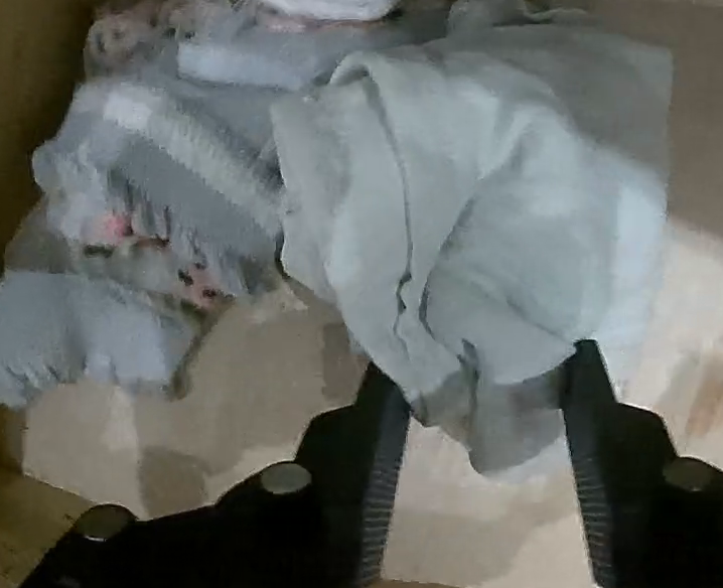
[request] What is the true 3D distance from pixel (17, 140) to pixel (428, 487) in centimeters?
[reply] about 13.0 cm
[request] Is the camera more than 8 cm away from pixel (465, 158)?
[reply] yep
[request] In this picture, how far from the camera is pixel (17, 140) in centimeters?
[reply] about 11.1 cm
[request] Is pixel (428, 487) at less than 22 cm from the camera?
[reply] yep
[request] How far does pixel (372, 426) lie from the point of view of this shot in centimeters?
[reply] about 9.7 cm
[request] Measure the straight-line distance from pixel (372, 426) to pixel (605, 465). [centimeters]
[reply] about 3.6 cm
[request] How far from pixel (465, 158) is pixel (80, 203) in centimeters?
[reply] about 7.5 cm
